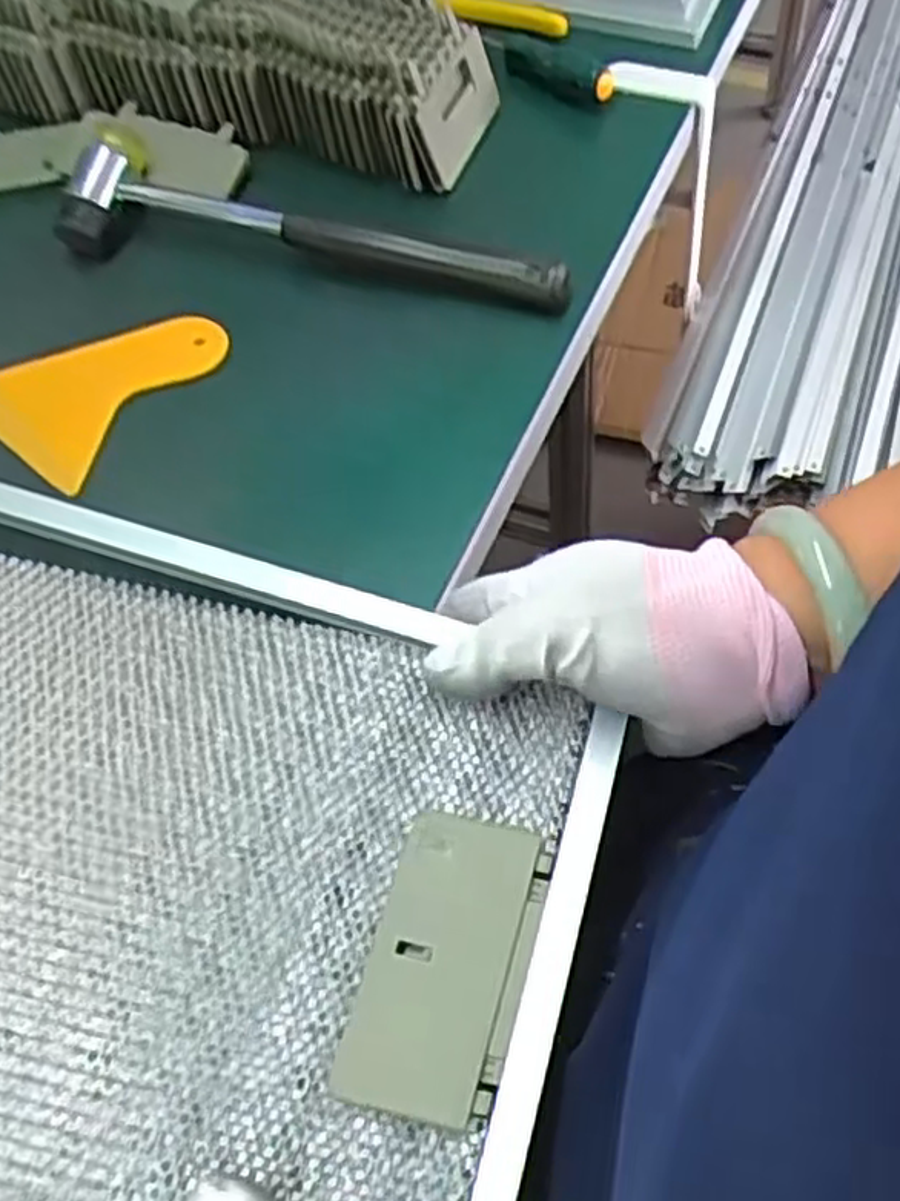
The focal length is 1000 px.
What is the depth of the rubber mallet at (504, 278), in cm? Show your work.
Endpoints: (73, 165), (557, 314)
Real span ≈ 23.5 cm
Apparent span = sqrt((557 - 73)^2 + (314 - 165)^2) = 506 px
Distance = focal length * real span / apparent span = 1000 * 23.5 / 506 = 46.4 cm
